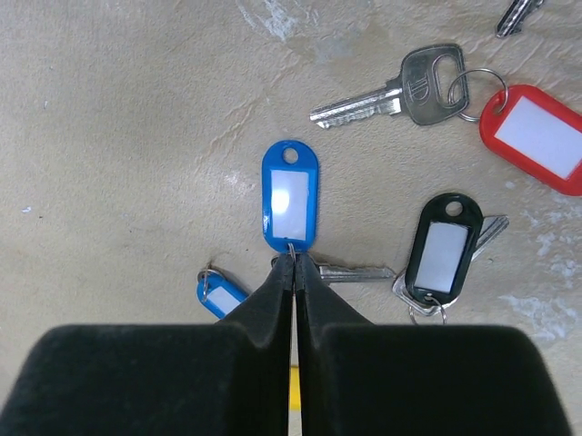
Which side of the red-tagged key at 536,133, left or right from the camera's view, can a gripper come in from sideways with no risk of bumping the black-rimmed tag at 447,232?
right
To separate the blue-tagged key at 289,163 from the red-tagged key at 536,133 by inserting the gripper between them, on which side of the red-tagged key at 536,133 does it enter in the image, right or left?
left
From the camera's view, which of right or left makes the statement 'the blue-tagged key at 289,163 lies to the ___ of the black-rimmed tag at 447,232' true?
left
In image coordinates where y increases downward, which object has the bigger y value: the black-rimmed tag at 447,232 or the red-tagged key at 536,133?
the black-rimmed tag
